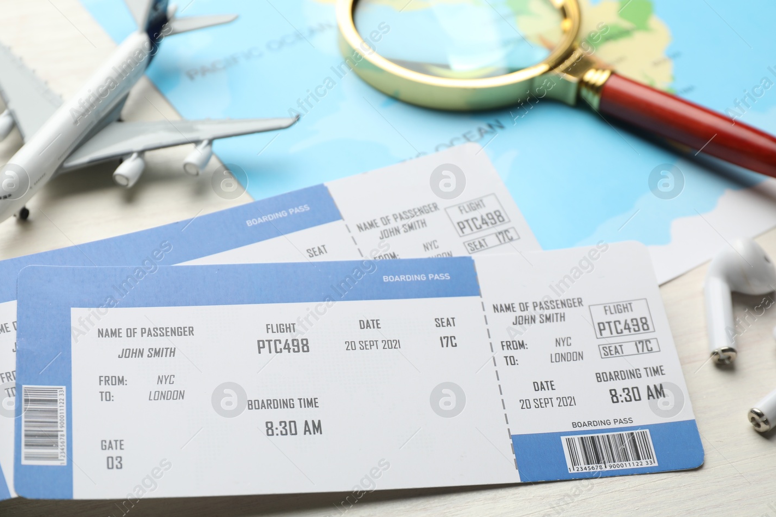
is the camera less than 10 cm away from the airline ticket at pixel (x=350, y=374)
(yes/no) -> no
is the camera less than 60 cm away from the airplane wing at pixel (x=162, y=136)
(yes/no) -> yes
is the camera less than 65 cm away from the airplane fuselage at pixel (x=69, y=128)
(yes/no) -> yes
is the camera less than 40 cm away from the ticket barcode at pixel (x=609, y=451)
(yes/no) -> yes
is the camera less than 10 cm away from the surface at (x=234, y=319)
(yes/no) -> no
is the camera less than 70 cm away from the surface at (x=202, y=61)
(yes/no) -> yes
